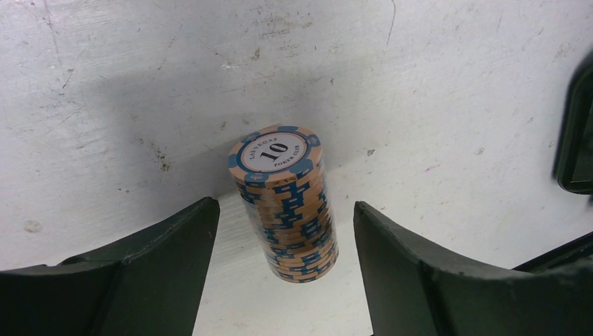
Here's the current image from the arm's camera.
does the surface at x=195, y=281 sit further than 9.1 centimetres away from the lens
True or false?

true

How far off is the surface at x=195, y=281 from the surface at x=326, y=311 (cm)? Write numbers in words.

seventeen centimetres

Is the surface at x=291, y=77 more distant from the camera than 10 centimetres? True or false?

true

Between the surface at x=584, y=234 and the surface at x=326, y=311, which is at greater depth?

the surface at x=584, y=234

